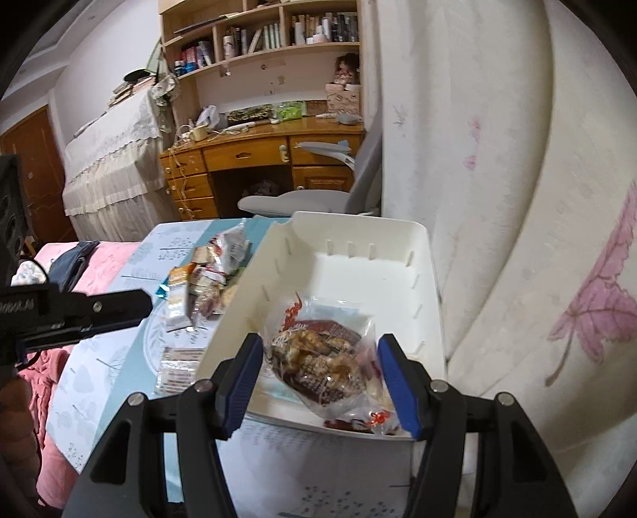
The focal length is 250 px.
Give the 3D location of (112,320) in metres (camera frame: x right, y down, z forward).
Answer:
(-0.113, 0.025, 0.096)

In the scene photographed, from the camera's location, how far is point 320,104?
4.123ft

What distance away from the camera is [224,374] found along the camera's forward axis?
84 millimetres

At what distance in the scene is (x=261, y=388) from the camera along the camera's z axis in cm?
26.3

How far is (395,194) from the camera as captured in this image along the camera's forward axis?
453 millimetres

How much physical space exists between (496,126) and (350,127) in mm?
1052

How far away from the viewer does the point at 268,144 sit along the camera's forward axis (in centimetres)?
102.0

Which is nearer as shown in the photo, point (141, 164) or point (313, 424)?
point (313, 424)

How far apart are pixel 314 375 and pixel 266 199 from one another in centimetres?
53.6

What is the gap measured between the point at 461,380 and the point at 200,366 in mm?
240

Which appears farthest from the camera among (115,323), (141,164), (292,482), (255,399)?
(141,164)

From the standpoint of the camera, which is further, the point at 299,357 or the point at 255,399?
the point at 255,399

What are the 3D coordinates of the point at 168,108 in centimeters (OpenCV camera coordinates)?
(-96.9, -106.8, 106.3)

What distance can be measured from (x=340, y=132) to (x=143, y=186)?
1.190 metres

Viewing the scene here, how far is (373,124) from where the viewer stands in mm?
721

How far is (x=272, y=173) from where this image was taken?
1602mm

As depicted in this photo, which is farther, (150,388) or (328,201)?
(328,201)

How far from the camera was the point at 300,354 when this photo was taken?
0.116 m

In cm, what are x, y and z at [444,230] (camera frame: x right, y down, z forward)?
(14.3, -5.2, 25.2)

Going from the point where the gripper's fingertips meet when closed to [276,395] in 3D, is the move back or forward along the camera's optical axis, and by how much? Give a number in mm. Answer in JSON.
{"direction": "forward", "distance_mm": 130}

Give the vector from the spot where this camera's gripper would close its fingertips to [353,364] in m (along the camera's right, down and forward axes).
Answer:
(0.016, 0.008, -0.016)

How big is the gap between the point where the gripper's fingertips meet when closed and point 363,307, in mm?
242

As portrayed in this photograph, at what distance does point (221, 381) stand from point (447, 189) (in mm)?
266

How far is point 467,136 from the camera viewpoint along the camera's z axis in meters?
0.158

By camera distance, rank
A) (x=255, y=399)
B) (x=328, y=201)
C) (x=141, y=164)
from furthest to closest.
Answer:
(x=141, y=164), (x=328, y=201), (x=255, y=399)

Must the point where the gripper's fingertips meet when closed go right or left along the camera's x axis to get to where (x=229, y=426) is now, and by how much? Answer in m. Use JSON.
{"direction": "left", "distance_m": 0.030}

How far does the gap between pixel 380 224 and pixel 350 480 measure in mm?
364
